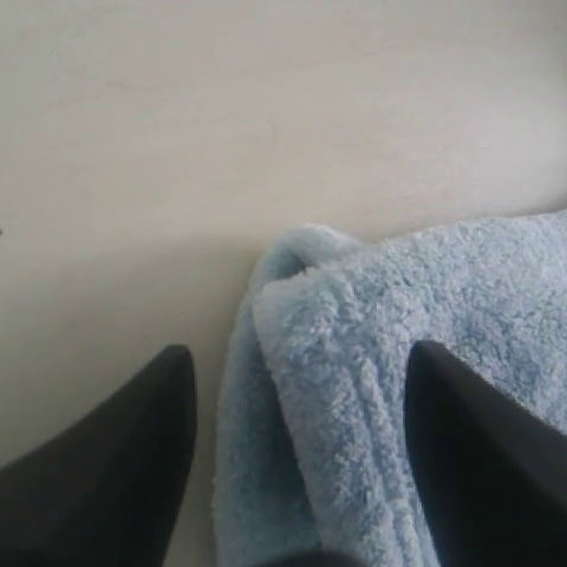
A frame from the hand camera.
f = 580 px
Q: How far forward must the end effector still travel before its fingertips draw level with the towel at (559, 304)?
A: Around 0.039 m.
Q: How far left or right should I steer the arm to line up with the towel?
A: Right 0.066 m.
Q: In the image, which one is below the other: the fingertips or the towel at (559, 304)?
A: The fingertips.
